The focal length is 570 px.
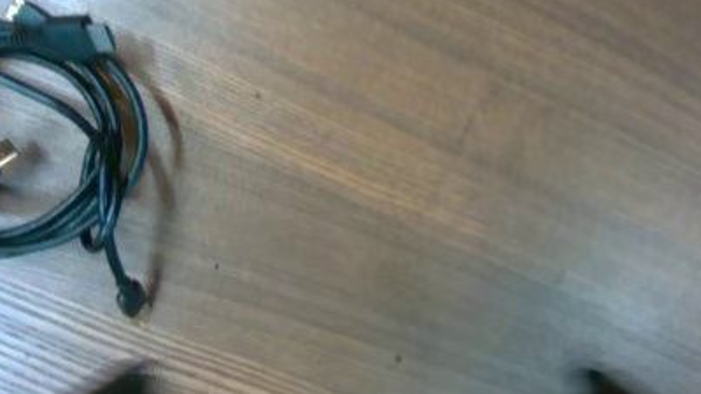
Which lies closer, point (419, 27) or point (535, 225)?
point (419, 27)

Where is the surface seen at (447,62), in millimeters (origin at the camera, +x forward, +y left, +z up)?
(337, -58, 80)

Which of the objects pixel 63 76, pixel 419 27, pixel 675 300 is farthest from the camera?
pixel 675 300

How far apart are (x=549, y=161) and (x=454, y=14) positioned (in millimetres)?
109

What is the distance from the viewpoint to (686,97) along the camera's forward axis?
358 millimetres

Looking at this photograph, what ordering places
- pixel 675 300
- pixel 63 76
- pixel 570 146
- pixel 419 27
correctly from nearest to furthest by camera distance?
pixel 63 76
pixel 419 27
pixel 570 146
pixel 675 300

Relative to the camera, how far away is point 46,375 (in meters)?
0.343

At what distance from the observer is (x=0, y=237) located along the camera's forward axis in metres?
0.315

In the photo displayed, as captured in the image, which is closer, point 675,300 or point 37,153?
point 37,153

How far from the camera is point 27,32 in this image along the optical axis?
0.291 metres

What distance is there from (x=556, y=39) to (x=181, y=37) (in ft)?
0.725

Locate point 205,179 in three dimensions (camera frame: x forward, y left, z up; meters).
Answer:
(0.333, 0.083, 0.010)

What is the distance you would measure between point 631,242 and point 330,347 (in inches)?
8.32

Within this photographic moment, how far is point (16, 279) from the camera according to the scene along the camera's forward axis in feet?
1.085

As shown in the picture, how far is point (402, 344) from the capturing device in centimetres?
36.4

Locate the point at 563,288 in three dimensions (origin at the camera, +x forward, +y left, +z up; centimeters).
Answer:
(37.1, -14.2, -6.1)

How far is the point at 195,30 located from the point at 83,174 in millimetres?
100

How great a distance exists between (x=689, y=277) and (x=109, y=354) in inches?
15.03

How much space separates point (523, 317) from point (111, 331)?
257 millimetres

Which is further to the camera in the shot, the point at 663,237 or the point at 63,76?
the point at 663,237

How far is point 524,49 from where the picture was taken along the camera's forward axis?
34.1 cm

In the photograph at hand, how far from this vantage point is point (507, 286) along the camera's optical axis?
36.6 cm

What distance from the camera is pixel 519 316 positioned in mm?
371
